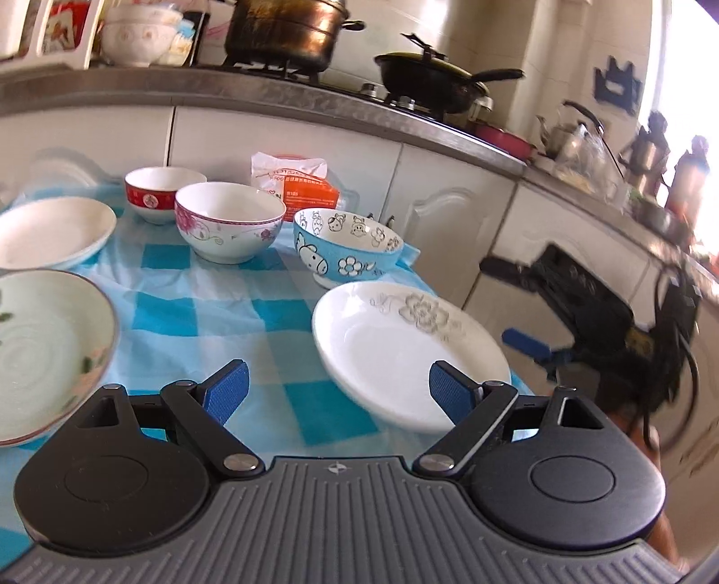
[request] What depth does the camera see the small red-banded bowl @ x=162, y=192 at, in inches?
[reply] ~12.8 inches
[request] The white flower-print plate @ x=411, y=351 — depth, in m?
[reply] ~0.285 meters
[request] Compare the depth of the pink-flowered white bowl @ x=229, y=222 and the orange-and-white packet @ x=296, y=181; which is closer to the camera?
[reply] the pink-flowered white bowl
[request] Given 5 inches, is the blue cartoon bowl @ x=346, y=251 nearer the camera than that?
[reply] no
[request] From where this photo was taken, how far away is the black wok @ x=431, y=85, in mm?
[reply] ~672 millimeters
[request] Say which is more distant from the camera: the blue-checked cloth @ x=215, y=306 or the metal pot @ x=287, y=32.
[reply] the metal pot
